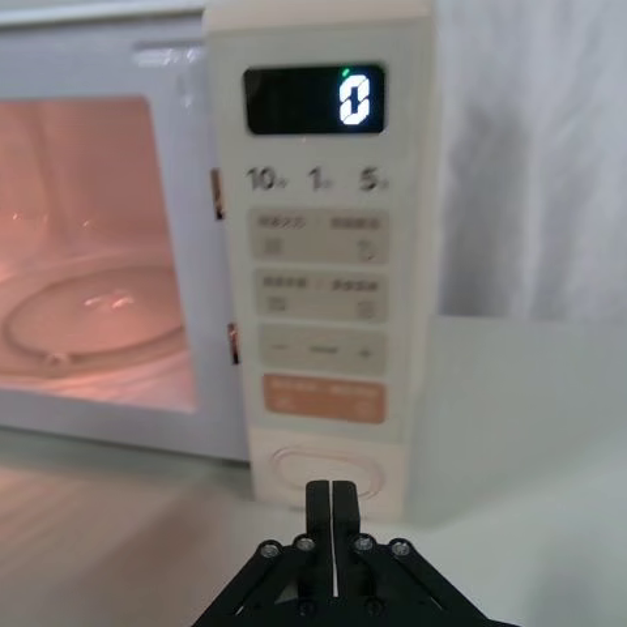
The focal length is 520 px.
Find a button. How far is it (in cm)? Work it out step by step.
Pixel: (293, 346)
Endpoints: (260, 345), (385, 354)
Size in pixels = sqrt((385 - 260)^2 + (354 - 345)^2) = 125 px
Actual size: about 5.6 cm
Depth = focal length * actual size / size in pixels = 520 * 5.6 / 125 = 23.3 cm
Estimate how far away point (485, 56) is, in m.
0.48
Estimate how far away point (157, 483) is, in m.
0.31
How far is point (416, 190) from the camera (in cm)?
18.8
